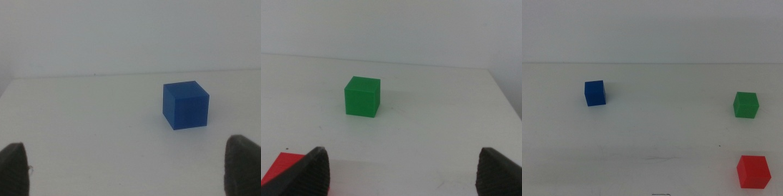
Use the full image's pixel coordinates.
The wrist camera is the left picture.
Q1. does the gripper need to shift left to line up with the blue cube at column 186, row 104
A1. No.

Q2. Along the gripper's forward direction, how far do the fingertips have left to the blue cube at column 186, row 104?
A2. Approximately 12.1 inches.

